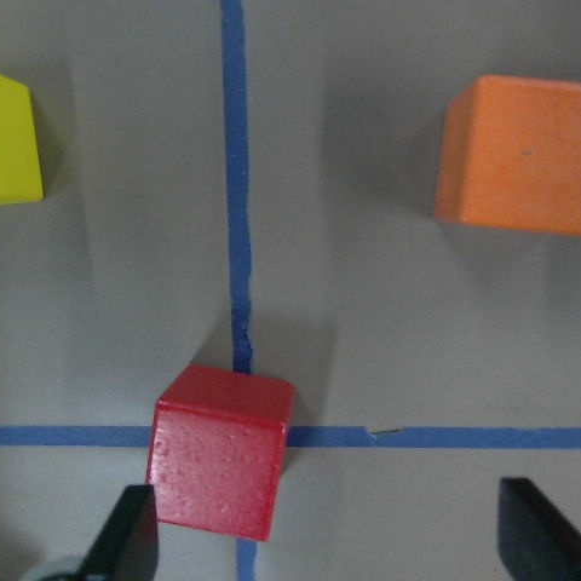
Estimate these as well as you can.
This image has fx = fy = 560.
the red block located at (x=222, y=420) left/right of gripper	Left.
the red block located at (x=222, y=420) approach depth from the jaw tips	0.05 meters.
